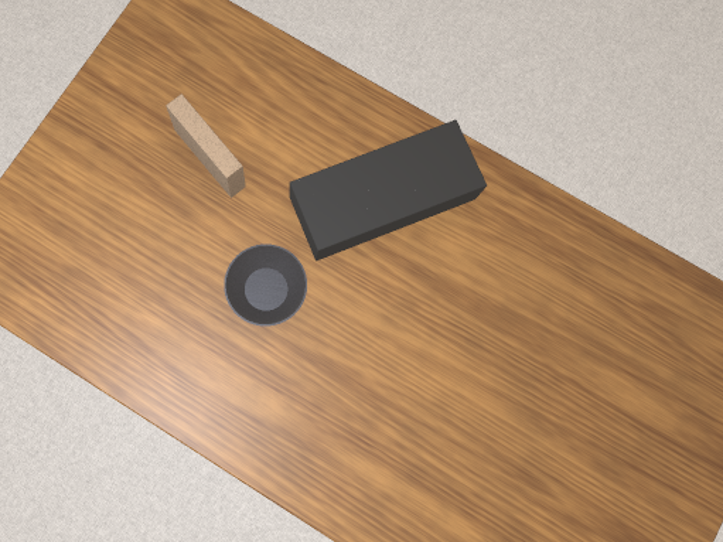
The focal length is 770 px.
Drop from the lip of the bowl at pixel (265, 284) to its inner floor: 3.4 centimeters
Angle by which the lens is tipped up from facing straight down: 13°
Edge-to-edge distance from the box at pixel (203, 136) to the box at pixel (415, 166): 6.1 centimeters
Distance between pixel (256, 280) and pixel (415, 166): 25.6 centimeters
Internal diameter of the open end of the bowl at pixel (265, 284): 10.2 centimeters
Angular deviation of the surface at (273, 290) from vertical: 90°
